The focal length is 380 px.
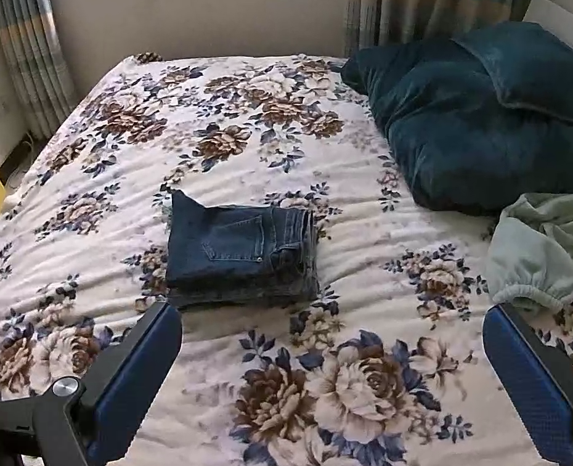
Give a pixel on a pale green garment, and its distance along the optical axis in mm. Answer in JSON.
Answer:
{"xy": [556, 249], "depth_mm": 603}

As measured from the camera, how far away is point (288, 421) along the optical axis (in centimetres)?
51.9

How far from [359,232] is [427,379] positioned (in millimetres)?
330

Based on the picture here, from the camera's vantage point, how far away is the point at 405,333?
2.001 ft

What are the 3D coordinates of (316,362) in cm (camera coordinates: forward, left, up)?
(58.2, -4.5, -20.8)

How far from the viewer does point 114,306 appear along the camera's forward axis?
2.127ft

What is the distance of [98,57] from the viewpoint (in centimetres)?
155.5

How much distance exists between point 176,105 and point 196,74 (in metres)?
0.214

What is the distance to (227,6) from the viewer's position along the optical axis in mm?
1352

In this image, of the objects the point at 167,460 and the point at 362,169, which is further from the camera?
the point at 362,169

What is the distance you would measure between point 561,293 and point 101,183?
1.052 m

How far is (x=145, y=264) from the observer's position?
0.712 metres

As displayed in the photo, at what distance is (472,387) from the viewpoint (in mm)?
529

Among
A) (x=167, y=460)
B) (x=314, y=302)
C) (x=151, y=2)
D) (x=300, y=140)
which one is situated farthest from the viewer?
(x=151, y=2)

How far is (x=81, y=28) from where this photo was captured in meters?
1.434

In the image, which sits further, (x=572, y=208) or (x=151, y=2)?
(x=151, y=2)

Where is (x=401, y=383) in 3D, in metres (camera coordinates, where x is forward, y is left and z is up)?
(0.551, -0.174, -0.242)

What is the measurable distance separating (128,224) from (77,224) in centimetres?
13.9
